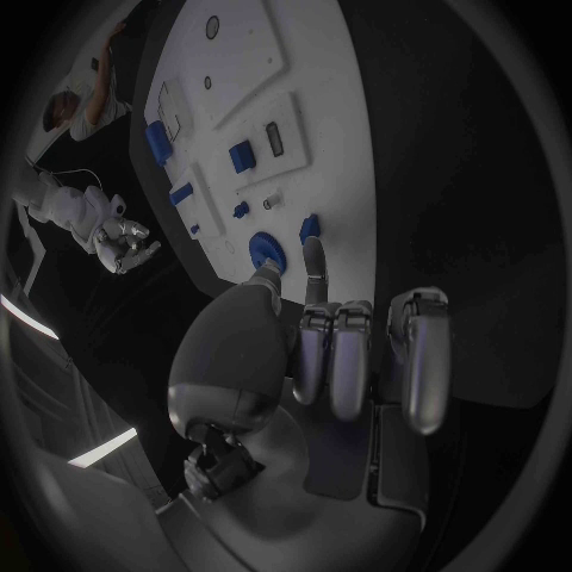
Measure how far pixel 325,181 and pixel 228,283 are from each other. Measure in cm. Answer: about 36.6 cm
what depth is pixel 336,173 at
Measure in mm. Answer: about 121 mm
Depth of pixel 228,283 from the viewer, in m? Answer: about 0.431 m
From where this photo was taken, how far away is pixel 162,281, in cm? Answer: about 111.0 cm
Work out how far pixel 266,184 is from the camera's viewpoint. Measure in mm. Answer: about 168 mm
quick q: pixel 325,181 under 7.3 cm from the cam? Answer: no
